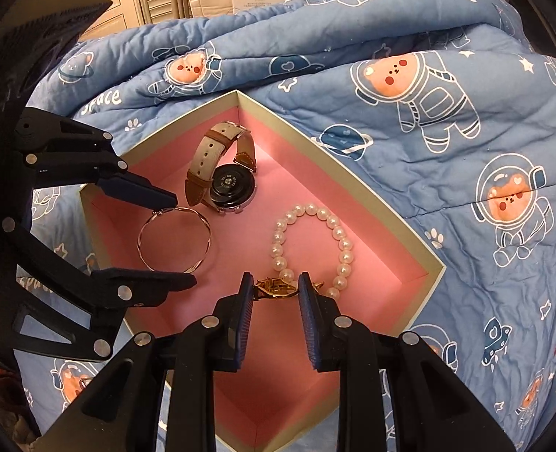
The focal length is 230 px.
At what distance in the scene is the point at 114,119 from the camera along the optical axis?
0.597ft

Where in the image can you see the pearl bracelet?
(343, 248)

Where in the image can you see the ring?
(276, 290)

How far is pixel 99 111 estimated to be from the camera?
179 mm

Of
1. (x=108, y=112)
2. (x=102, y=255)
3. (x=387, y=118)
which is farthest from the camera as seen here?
(x=108, y=112)

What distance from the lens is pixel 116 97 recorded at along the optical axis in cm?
17.4

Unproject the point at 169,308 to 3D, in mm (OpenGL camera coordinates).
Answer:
(-74, -57, -134)

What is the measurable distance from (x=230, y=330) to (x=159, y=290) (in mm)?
47

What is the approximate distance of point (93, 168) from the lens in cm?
9.3

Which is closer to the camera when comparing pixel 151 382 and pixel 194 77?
pixel 151 382

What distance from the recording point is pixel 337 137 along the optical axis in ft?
0.64

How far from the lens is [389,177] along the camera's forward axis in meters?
0.18

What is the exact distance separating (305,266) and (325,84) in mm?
154

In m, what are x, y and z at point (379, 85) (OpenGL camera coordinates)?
(0.080, 0.110, -0.140)

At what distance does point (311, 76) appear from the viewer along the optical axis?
0.18m

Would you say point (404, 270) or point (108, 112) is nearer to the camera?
point (404, 270)

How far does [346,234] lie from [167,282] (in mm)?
122

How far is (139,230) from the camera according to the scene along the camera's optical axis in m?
0.15

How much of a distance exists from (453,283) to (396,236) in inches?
3.55
